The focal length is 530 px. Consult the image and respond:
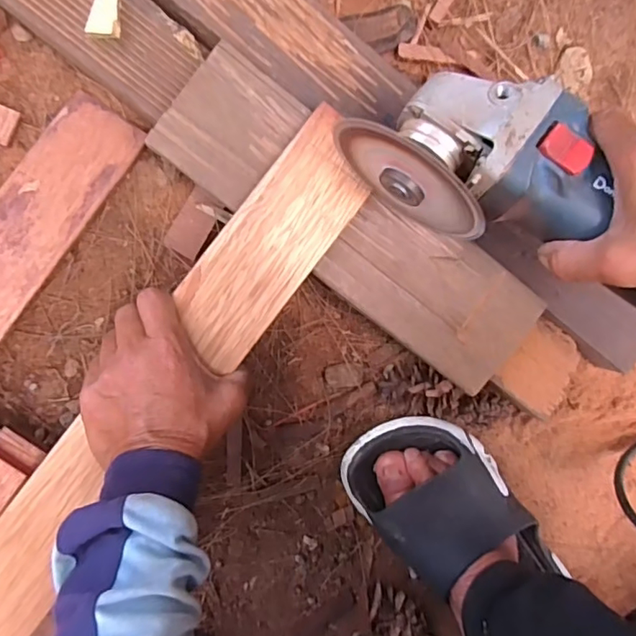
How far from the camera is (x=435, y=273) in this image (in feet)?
1.292

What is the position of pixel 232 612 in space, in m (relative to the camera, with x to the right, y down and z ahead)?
(-0.073, 0.246, 0.457)

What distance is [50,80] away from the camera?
1.299ft

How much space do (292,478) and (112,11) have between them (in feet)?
1.249

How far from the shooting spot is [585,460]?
1.591 feet

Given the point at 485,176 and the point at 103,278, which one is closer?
the point at 485,176

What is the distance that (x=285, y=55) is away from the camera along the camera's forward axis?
38.2cm

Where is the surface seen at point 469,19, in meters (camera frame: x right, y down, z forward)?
(0.127, -0.253, 0.443)

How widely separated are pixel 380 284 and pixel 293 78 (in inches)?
6.49

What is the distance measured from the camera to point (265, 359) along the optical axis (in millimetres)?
437

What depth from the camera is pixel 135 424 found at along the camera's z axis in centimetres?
32.8

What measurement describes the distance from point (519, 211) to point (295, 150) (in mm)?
153

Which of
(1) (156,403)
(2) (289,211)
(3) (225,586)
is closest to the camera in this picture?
(1) (156,403)

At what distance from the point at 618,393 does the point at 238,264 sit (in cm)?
36.2

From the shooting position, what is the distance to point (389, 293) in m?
0.392

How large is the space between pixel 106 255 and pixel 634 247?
1.178 ft

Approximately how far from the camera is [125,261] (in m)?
0.421

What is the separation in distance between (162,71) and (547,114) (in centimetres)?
26.2

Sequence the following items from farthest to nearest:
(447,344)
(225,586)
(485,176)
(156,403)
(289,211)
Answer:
(225,586) → (447,344) → (289,211) → (156,403) → (485,176)

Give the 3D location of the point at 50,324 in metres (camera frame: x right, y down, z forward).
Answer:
(-0.212, 0.004, 0.412)

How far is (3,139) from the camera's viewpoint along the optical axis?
38.8 centimetres

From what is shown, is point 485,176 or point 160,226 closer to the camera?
point 485,176

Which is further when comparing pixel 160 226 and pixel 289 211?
pixel 160 226
